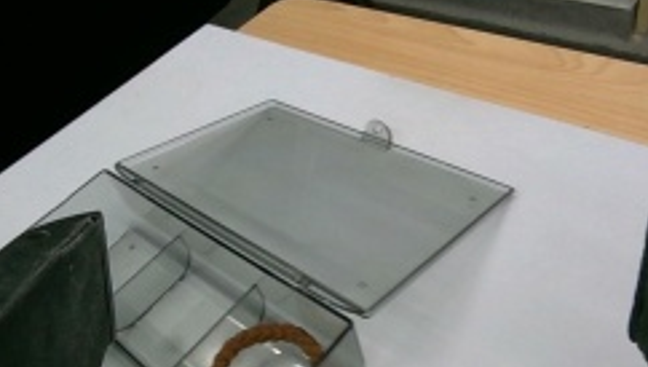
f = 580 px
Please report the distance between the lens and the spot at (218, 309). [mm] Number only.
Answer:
286
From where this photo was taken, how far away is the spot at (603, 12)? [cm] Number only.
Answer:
133.2
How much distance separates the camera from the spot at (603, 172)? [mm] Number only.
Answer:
298
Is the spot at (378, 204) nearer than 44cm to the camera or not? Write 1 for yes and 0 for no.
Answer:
1
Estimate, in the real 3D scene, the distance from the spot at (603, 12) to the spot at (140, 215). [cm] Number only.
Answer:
130.8
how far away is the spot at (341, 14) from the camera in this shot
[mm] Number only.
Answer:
513
